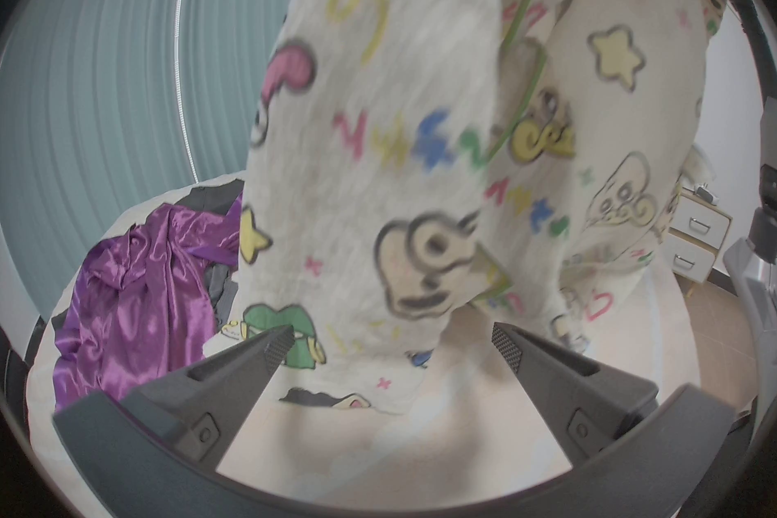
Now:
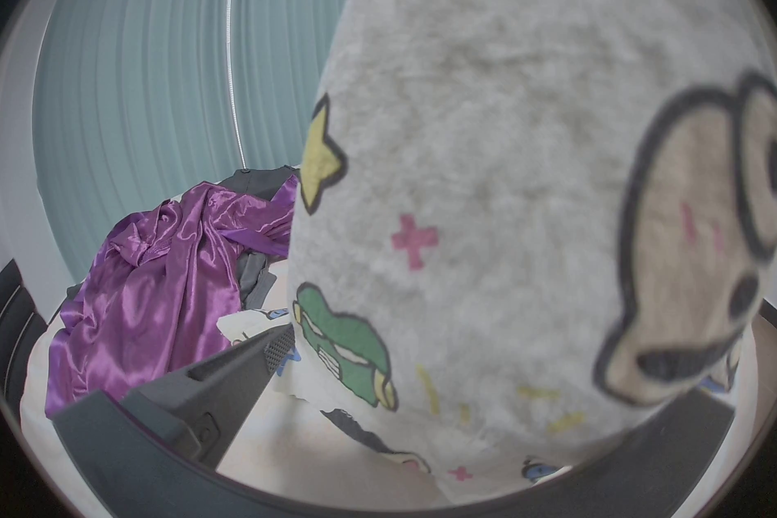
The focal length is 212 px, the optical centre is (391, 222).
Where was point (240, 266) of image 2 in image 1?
[207, 278]
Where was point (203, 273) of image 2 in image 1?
[178, 287]
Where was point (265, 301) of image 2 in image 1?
[232, 308]
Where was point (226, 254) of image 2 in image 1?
[194, 269]
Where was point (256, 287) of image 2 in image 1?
[223, 295]
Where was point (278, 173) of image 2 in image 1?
[230, 188]
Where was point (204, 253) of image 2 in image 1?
[176, 270]
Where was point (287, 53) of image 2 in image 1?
[236, 52]
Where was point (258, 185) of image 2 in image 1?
[213, 201]
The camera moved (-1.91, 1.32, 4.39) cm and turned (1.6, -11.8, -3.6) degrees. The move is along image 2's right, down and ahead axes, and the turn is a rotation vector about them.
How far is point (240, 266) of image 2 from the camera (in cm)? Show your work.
In image 1: (207, 278)
Lens distortion: too large to triangulate
Depth by eye ≈ 17.7 cm
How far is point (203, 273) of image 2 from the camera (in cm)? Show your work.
In image 1: (178, 287)
Lens distortion: too large to triangulate
Depth by eye ≈ 12.8 cm
